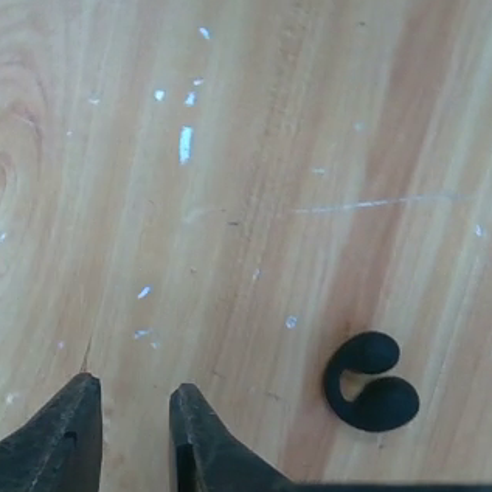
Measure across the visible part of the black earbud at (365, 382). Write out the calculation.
True size ≈ 2.6 cm
Opposite edges: (349, 340), (385, 430)
Size in the image = √((385 − 349)² + (430 − 340)²) = 97 px
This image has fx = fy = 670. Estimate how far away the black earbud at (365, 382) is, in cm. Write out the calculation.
Depth = focal length × true size ÷ size in the image = 670 × 2.6 ÷ 97 = 18.0 cm
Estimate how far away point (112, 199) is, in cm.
16.5
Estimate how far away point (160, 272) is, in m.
0.170
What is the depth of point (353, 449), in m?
0.188
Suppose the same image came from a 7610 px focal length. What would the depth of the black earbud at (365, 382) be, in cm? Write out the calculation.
Depth = focal length × true size ÷ size in the image = 7610 × 2.6 ÷ 97 = 204.0 cm
